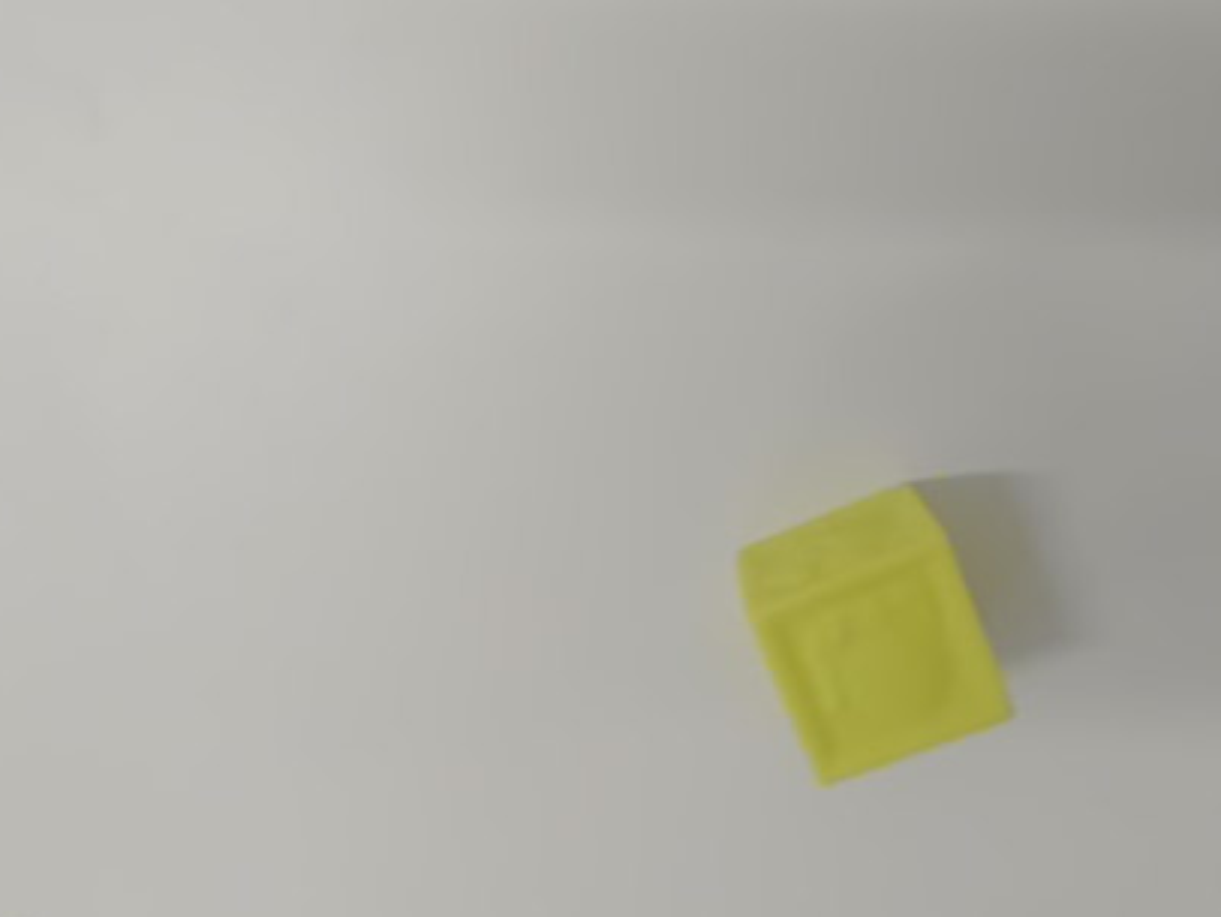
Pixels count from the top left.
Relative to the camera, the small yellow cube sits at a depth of 0.39 metres.
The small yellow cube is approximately 0.05 metres in width.
